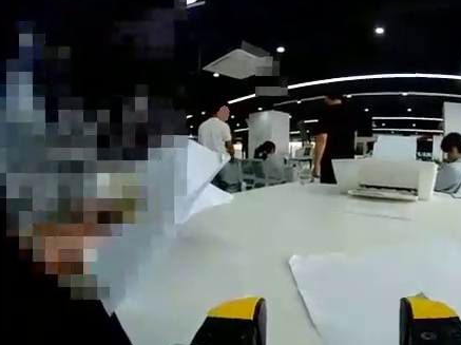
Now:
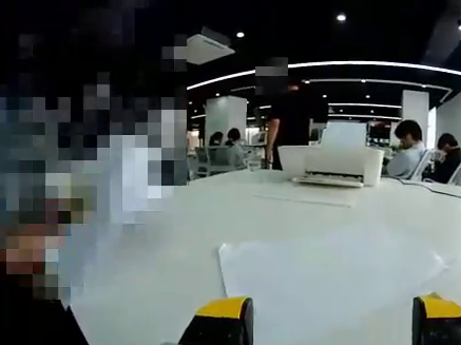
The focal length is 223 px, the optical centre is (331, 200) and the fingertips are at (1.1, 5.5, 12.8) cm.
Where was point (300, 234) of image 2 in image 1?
[368, 246]
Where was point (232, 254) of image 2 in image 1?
[303, 265]
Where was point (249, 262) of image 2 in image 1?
[320, 272]
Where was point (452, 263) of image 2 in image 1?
out of view
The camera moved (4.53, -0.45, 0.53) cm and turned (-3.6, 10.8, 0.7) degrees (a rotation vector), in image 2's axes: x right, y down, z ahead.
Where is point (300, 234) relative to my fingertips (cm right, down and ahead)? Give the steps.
In image 1: (368, 246)
Lens distortion: small
Without the rotation = (368, 246) rotated by (3.6, -10.8, -0.7) degrees = (326, 231)
Disparity in x = 326 − 300 = 26 px
Pixels from centre = 326 − 331 = -5 px
Depth = (focal length × move right − pixels from centre × move ahead) / disparity = (223 × 4.53 − (-5) × 0.53) / 26 = (1010.19 − (-2.65)) / 26 = 1012.84 / 26 = 39.0 cm
Right of the camera ≈ -5.6 cm
Down from the camera ≈ 6.1 cm
Offset = (right, down, depth) − fingertips = (-5.6, 6.1, 39.0) − (1.1, 5.5, 12.8) = (-6.7, 0.6, 26.2) cm
Would closing now pinch that exact spot? no
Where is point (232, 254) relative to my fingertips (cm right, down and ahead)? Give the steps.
In image 1: (303, 265)
Lens distortion: too large to triangulate
Depth ≈ 29.4 cm
Right of the camera ≈ -14.4 cm
Down from the camera ≈ 7.9 cm
Offset = (right, down, depth) − fingertips = (-14.4, 7.9, 29.4) − (1.1, 5.5, 12.8) = (-15.5, 2.4, 16.6) cm
Would closing now pinch that exact spot? no
